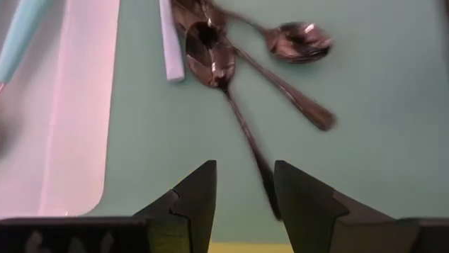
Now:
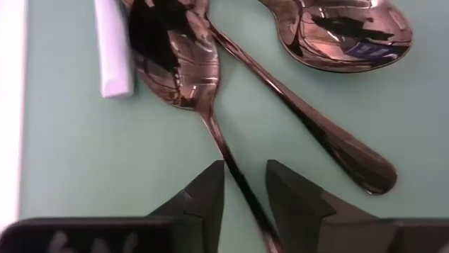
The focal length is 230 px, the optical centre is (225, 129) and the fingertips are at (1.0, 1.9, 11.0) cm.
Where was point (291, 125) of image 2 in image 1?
[275, 96]
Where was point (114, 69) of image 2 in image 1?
[173, 63]
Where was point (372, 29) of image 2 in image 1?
[308, 40]
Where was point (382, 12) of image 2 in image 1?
[311, 31]
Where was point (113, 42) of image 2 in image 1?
[173, 50]
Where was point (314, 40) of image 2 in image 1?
[284, 49]
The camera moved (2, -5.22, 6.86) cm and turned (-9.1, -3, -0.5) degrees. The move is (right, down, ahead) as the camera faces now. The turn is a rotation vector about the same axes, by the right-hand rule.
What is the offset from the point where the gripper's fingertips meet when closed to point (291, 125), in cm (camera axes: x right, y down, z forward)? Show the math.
Same point in image 1: (275, 96)
Lens distortion: small
Corrected for the turn = (275, 96) rotated by (9.1, 3, 0.5) degrees = (290, 57)
Shift in y = 57 − 125 = -68 px
Pixels from centre = 57 − 129 = -72 px
Depth = (focal length × move down − pixels from centre × move ahead) / shift = (230 × (-5.22) − (-72) × 6.86) / (-68) = (-1200.6 − (-493.92)) / (-68) = -706.68 / (-68) = 10.4 cm
Right of the camera = (x − centre x) × depth / focal length = (291 − 225) × 10.4 / 230 = 3.0 cm
Down from the camera = (y − centre y) × depth / focal length = (125 − 129) × 10.4 / 230 = -0.2 cm
From the fingertips = (right, down, depth) − fingertips = (3.0, -0.2, 10.4) − (1.0, 1.9, 11.0) = (2.0, -2.1, -0.6) cm
Would closing now pinch that exact spot? no
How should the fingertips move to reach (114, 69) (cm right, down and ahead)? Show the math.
Same point in image 1: (173, 63)
Lens distortion: small
Corrected for the turn = (173, 63) rotated by (9.1, 3, 0.5) degrees = (184, 22)
Shift in x = 184 − 114 = 70 px
Pixels from centre = 184 − 225 = -41 px
Depth = (focal length × move right − pixels from centre × move ahead) / shift = (230 × 2 − (-41) × 6.86) / 70 = (460 − (-281.26)) / 70 = 741.26 / 70 = 10.6 cm
Right of the camera = (x − centre x) × depth / focal length = (114 − 225) × 10.6 / 230 = -5.1 cm
Down from the camera = (y − centre y) × depth / focal length = (69 − 129) × 10.6 / 230 = -2.8 cm
From the fingertips = (right, down, depth) − fingertips = (-5.1, -2.8, 10.6) − (1.0, 1.9, 11.0) = (-6.1, -4.7, -0.4) cm
Would closing now pinch that exact spot? no
